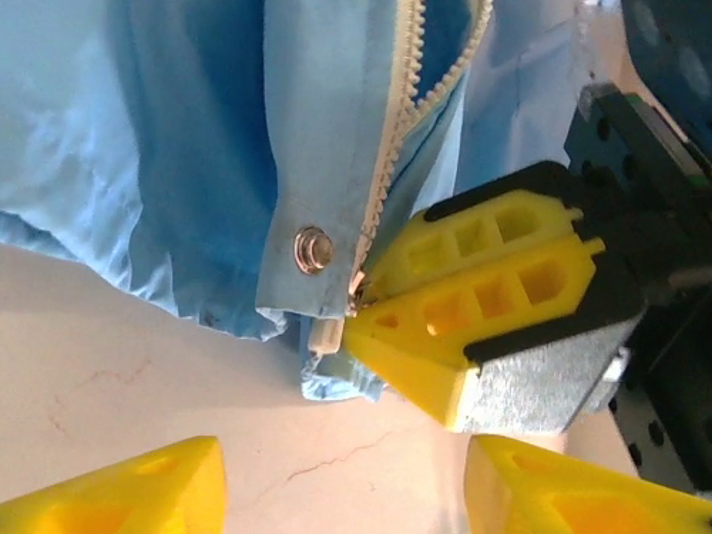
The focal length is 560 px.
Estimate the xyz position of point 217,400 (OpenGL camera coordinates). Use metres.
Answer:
(-0.053, -0.051, -0.214)

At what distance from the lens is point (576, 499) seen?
7.3cm

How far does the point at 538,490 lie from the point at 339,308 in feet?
0.218

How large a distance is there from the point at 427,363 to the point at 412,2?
8.4 centimetres

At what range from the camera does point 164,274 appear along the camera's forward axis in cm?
17.1

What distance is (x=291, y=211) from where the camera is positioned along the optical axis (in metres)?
0.131

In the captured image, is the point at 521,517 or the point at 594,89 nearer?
the point at 521,517

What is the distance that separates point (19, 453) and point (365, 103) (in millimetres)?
134

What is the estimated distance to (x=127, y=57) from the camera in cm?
14.7

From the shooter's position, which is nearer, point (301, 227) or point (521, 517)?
point (521, 517)

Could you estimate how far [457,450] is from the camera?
1.408ft

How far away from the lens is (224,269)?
0.193 meters

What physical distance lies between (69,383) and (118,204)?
2.27 inches

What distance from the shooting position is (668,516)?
2.61 inches

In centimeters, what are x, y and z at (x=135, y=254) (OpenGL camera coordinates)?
(-6.4, 0.4, -15.9)

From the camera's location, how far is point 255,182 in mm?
193

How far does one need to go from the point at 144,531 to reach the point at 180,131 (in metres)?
0.131

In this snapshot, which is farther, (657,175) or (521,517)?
(657,175)

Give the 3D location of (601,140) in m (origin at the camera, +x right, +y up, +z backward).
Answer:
(0.067, 0.035, -0.155)

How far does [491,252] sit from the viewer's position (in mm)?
136

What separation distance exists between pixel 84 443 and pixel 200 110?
0.109 metres
